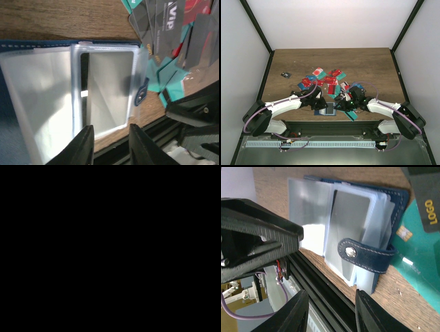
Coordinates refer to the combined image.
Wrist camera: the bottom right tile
Camera distance of the snap @ (351,252) (mm)? Tell me briefly.
=> The snap @ (351,252) appears at a camera distance of 112mm.
Figure out whether the spot at (239,250) or the spot at (279,297) is nearer the camera. Use a full sentence.
=> Measured from the camera, the closer of the spot at (279,297) and the spot at (239,250) is the spot at (239,250).
Estimate the camera's range to the spot at (266,183). (in mm) Tell me briefly.
=> The depth of the spot at (266,183) is 384mm.
Which lies at the greater depth: the spot at (297,229) or the spot at (283,172)? Use a full sentence.
=> Of the two, the spot at (297,229) and the spot at (283,172), the farther is the spot at (283,172).
